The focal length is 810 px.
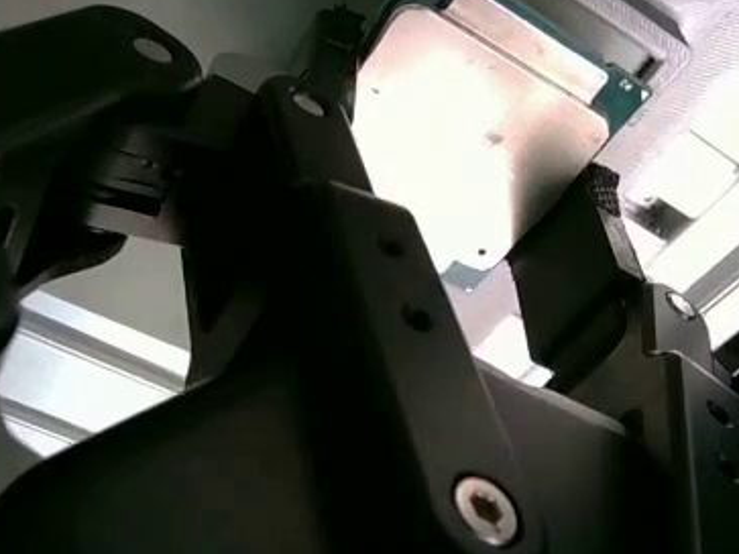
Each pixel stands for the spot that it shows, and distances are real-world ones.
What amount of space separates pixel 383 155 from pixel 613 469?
78 mm

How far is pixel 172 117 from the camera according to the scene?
0.361ft

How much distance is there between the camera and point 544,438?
91mm

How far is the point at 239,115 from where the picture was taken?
0.119m

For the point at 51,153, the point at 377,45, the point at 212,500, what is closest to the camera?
the point at 212,500

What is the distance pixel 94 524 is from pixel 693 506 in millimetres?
60

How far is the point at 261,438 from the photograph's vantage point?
0.074 metres

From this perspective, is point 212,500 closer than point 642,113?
Yes

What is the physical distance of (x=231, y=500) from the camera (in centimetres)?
6.7

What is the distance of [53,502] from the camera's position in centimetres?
6.1

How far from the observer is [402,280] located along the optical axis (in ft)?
0.289

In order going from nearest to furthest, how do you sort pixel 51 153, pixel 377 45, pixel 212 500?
1. pixel 212 500
2. pixel 51 153
3. pixel 377 45

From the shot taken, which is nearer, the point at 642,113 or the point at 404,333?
the point at 404,333

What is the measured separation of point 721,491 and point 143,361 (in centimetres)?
17.7

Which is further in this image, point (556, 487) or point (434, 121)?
point (434, 121)

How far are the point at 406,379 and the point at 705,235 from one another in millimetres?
144

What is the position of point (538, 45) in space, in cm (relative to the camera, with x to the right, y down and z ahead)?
(3.0, -4.1, 14.5)

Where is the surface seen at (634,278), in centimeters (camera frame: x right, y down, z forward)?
(4.5, 0.0, 13.6)

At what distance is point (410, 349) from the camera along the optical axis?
3.13 inches

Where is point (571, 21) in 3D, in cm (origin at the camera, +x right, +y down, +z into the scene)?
(3.7, -4.6, 14.8)

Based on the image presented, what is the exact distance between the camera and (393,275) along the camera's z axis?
88 mm

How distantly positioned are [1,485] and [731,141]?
0.166 meters
